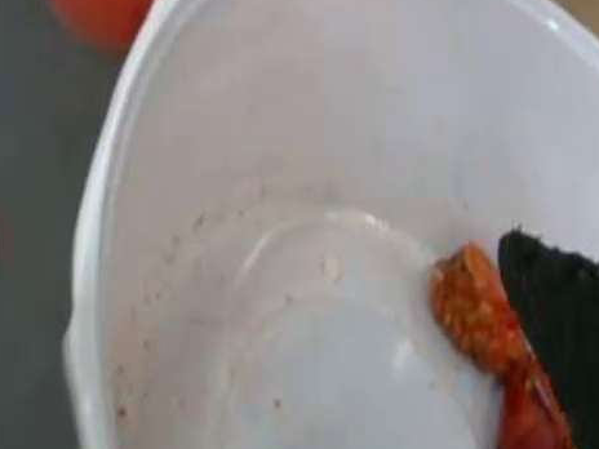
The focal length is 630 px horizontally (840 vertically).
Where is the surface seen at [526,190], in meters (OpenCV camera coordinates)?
(0.082, -0.009, 0.247)

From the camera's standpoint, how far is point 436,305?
265 millimetres

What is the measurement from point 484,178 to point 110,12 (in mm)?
155

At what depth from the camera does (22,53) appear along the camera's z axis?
247mm

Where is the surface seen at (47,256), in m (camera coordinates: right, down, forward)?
(-0.091, 0.008, 0.215)

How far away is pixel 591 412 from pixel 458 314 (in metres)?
0.149

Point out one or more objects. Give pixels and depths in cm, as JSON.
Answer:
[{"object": "white plastic bowl", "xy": [304, 404], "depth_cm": 23.3}]

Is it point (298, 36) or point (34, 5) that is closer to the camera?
point (298, 36)

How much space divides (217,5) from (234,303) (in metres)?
0.088

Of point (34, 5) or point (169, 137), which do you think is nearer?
point (169, 137)

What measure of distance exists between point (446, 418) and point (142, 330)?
122 mm

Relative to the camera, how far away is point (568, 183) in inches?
9.45

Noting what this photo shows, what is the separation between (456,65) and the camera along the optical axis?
0.770ft

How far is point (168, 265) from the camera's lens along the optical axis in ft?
0.714

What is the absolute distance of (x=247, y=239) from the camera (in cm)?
24.3

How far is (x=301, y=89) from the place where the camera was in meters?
0.229

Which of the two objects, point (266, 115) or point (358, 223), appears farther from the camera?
point (358, 223)

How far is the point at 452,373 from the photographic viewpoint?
0.262m
